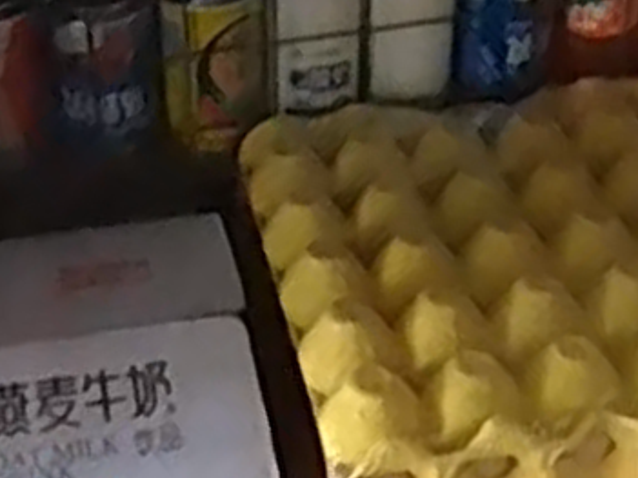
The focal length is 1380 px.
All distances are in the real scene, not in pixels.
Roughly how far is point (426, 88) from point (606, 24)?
4.69 inches

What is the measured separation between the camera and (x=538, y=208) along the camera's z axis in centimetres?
79.3

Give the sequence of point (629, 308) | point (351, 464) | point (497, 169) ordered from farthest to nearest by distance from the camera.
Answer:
point (497, 169) → point (629, 308) → point (351, 464)

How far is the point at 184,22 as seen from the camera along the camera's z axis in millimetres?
789

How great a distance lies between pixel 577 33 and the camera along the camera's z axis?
34.22 inches

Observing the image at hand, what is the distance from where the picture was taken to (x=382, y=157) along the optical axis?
31.79 inches

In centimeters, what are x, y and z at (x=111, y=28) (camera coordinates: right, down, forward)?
(-11.9, -12.1, 78.1)

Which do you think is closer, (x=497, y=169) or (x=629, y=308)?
(x=629, y=308)

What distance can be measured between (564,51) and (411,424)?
0.36m

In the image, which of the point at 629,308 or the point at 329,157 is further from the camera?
the point at 329,157

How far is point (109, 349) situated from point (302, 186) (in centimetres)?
14.3

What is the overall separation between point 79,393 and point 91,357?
2.4cm

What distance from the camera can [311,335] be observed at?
69.5 cm

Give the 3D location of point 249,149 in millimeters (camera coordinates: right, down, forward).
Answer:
(-41, -53, 822)

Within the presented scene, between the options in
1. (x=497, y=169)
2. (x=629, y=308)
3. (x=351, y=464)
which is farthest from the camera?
(x=497, y=169)

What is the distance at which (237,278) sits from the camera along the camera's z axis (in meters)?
0.76

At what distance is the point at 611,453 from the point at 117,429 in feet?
0.78

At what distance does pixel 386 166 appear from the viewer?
0.80m

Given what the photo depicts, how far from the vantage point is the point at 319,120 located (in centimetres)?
83.5

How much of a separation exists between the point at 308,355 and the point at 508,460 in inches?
4.26

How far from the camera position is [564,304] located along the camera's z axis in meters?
0.70

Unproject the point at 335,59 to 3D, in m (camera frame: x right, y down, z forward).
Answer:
(0.010, -0.109, 0.828)

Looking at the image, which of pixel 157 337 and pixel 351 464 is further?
pixel 157 337
